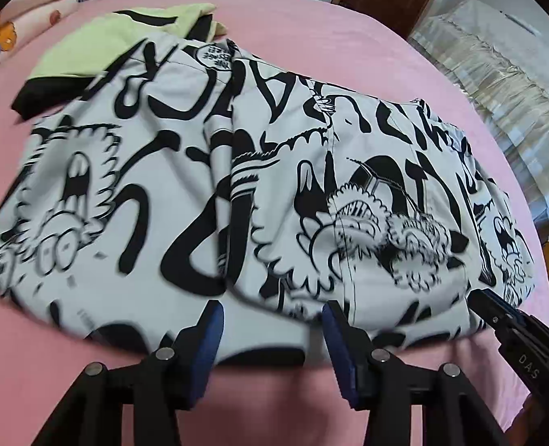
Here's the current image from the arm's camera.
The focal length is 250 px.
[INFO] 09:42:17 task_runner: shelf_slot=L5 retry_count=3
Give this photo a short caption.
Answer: Patterned cloth on a pink surface
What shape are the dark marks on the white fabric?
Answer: They are irregular, curved blobs and streaks, some of them leaf-like.
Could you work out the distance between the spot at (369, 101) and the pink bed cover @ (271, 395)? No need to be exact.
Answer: 0.27 m
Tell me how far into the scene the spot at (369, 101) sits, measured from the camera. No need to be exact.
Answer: 0.23 m
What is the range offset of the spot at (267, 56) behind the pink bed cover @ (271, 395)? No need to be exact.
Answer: 0.21 m
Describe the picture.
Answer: A black-and-white patterned cloth lies loosely folded on a pink surface, with black gripper fingers in front and a green-and-black item behind it.
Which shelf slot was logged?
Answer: The logged shelf slot is L5.
